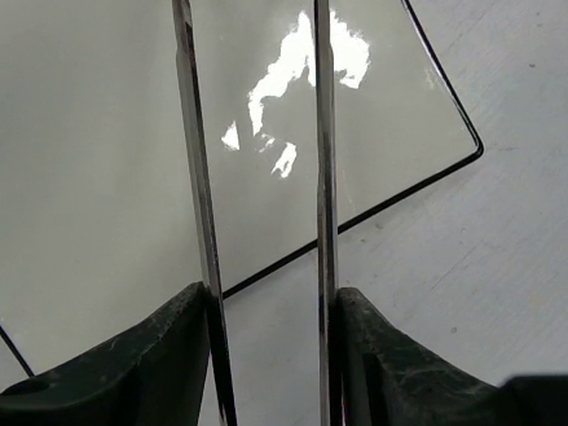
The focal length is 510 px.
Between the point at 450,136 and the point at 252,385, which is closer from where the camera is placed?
the point at 450,136

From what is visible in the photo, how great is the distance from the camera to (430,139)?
0.708ft

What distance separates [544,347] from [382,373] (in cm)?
20.7

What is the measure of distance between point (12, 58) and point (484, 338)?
9.65 inches

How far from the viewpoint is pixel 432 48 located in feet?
0.715

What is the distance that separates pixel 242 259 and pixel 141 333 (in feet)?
0.384

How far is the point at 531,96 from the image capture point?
224 mm

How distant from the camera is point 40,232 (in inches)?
8.46

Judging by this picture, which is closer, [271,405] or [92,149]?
[92,149]

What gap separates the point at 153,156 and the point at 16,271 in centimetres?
7.7

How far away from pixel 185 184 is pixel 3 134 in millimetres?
76

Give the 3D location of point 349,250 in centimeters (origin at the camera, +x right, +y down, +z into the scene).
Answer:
(3.1, 1.7, 23.5)

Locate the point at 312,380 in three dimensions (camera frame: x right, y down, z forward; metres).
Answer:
(0.014, 0.083, 0.248)

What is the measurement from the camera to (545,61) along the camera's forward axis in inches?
8.70

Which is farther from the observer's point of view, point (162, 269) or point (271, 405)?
point (271, 405)

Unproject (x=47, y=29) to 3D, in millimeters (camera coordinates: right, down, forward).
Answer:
(-93, -72, 204)

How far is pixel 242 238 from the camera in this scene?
0.719 feet

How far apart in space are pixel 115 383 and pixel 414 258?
182 millimetres

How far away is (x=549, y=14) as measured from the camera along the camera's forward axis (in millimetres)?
217

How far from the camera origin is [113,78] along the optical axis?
0.208 metres

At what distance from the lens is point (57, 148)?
0.695ft
